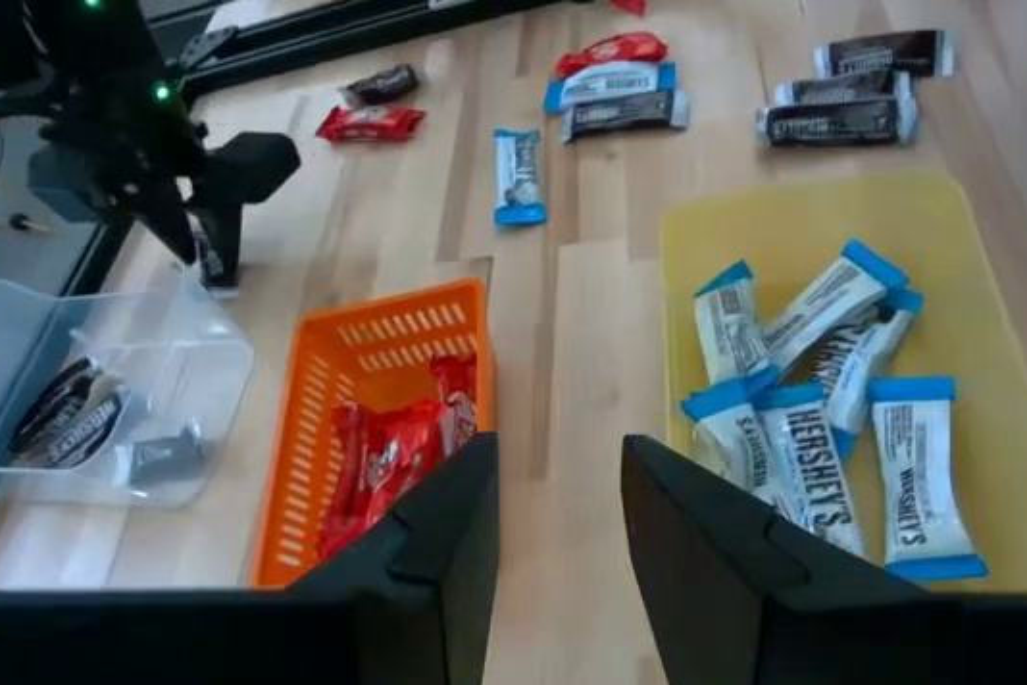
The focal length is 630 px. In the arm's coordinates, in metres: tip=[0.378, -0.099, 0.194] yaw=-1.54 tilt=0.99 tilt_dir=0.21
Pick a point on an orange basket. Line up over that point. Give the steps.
Orange basket: at (366, 345)
Spot straight below the gripper: (653, 654)
Error right in the image: about -0.140 m
Error up in the image: about 0.166 m
Image right, in the arm's axes = (cos(yaw), sin(yaw)) = (cos(-1.54), sin(-1.54)) = (0.031, -1.000)
Image up, in the arm's axes = (-sin(yaw), cos(yaw)) = (1.000, 0.031)
Move = error right * image right + error up * image up = -0.140 * (0.031, -1.000) + 0.166 * (1.000, 0.031) = (0.162, 0.145) m
New position = tip + move = (0.378, -0.099) + (0.162, 0.145) = (0.540, 0.046) m
Length of the move = sqrt(0.162^2 + 0.145^2) = 0.217 m
Lined up already (within 0.02 m)? 0.217 >= 0.02, so no
